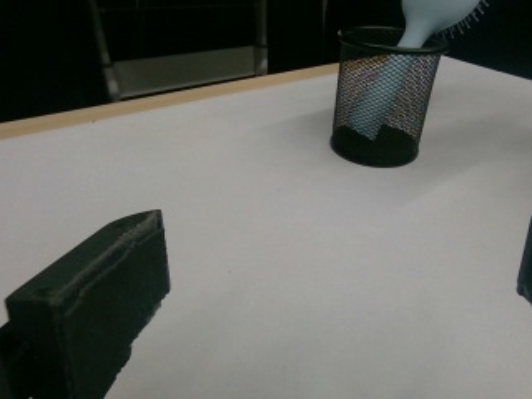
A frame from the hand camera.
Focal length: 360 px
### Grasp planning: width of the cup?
7.4 centimeters

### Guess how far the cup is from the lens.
27.9 centimeters

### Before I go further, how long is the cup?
12.6 centimeters

